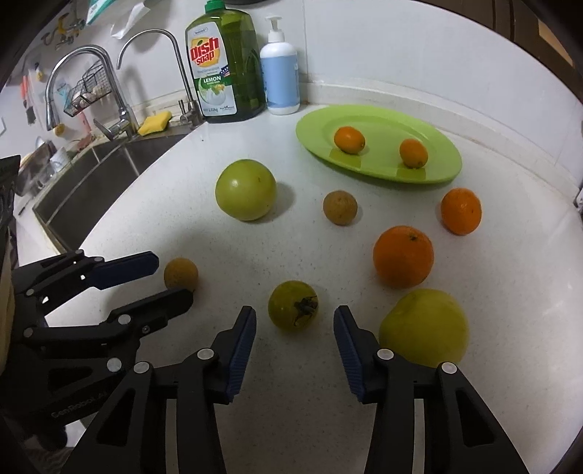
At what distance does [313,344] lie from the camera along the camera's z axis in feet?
0.414

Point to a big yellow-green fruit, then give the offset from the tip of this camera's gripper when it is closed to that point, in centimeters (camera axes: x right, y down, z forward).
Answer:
(424, 328), offset (5.7, -0.2, -4.5)

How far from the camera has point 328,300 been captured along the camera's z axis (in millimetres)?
143

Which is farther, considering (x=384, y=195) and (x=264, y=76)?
(x=264, y=76)

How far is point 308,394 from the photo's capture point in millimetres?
108

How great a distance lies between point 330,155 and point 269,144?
3.91 inches

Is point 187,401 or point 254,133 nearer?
point 187,401

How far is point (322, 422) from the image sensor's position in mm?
97

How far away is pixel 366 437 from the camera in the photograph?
8.9cm

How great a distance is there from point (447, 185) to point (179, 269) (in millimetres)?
276

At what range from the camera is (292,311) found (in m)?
0.115

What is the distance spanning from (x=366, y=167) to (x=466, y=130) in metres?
0.298

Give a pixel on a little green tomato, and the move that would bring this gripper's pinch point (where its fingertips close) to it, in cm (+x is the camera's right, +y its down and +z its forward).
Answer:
(293, 306), offset (-0.2, -0.7, -1.4)

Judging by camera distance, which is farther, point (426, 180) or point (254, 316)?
point (426, 180)

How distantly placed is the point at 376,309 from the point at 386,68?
0.399 m

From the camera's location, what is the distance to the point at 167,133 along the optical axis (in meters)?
0.412

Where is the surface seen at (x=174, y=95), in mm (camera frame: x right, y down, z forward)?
(-322, -415, 431)

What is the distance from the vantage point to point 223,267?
163mm

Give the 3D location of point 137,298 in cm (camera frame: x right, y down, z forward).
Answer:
(-12.9, 4.0, 14.9)
